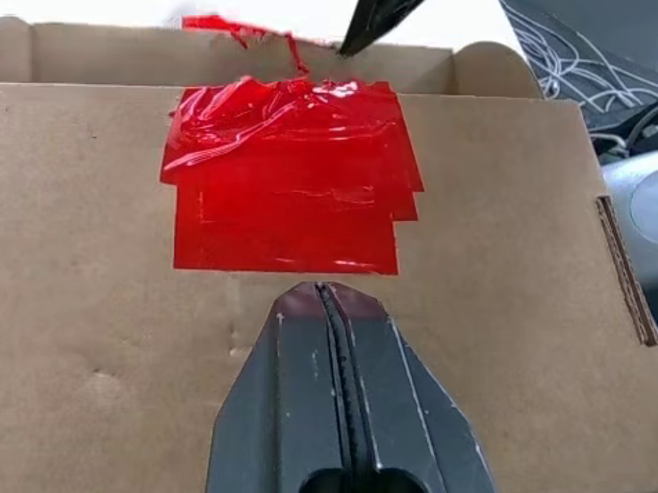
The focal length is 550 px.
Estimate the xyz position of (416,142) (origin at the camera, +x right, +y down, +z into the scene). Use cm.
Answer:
(2.1, -2.5, 13.4)

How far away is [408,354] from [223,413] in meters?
0.025

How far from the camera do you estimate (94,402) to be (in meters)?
0.093

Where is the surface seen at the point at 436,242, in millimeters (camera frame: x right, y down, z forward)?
(23, -1, 122)

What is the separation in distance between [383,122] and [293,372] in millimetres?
83

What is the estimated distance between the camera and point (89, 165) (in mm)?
116

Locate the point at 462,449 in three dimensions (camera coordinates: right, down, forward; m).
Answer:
(0.015, 0.023, 0.063)

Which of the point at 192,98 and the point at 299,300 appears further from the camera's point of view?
the point at 192,98

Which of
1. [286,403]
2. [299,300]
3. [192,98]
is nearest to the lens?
[286,403]

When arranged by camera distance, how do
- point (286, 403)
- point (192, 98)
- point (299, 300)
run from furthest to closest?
point (192, 98) → point (299, 300) → point (286, 403)

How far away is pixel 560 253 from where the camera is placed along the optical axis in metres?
0.127

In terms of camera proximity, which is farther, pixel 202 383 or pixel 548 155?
pixel 548 155

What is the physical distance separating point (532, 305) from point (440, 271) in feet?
0.068

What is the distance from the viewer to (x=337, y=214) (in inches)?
4.74

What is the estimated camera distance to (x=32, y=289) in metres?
0.101

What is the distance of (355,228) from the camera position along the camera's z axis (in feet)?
0.393

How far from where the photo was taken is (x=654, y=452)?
0.110 meters

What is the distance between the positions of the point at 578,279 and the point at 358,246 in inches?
1.97

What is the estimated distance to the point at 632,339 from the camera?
12.0 cm

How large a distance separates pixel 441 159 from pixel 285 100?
0.040 metres

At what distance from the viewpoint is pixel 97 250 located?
106 millimetres

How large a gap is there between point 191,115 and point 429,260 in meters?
0.063

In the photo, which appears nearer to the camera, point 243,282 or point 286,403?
point 286,403
